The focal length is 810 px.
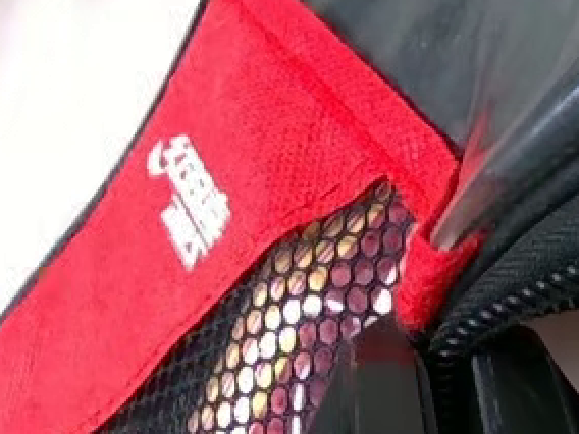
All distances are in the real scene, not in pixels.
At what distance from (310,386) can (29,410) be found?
0.261ft

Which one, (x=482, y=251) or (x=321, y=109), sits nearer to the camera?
(x=482, y=251)

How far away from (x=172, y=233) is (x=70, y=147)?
95 mm

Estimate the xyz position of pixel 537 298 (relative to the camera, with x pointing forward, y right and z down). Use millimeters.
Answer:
(73, 23, 8)

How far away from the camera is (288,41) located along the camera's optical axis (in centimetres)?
13.8

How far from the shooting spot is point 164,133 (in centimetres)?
15.6

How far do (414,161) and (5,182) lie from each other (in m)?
0.17

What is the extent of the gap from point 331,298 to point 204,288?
30mm

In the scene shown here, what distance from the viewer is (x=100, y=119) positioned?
8.86 inches

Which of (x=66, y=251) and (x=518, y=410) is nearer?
(x=518, y=410)

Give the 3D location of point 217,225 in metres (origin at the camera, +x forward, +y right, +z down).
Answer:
(0.136, -0.012, 0.002)

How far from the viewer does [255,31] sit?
0.474ft

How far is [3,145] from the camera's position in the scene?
0.814 feet

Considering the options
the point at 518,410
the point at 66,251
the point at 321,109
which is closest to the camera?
the point at 518,410

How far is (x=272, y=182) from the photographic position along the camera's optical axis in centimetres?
12.7

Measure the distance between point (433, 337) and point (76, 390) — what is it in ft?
0.31

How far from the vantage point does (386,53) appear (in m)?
0.13

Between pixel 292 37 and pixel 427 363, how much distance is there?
73 millimetres

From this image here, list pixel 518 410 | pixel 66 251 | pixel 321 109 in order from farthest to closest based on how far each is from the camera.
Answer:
1. pixel 66 251
2. pixel 321 109
3. pixel 518 410

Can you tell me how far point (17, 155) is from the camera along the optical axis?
9.56 inches

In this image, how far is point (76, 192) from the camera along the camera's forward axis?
22.3cm

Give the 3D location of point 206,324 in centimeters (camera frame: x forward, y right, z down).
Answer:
(13.2, -1.3, 1.8)

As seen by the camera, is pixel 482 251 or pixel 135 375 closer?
pixel 482 251
